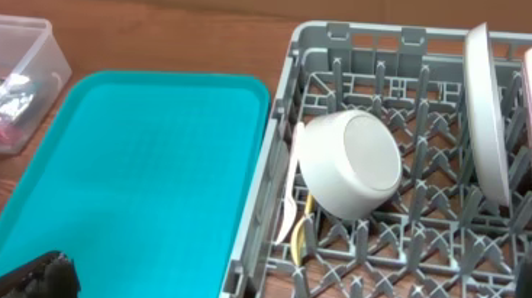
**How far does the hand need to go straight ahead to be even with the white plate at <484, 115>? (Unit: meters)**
0.283 meters.

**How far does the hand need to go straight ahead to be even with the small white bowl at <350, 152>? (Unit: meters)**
0.328 meters.

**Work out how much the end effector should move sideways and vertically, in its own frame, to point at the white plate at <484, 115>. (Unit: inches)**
Right by 6.1 inches, then down by 3.8 inches.

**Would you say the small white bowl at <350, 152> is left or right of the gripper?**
Right.

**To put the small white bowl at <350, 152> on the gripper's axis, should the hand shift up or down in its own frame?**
Down.

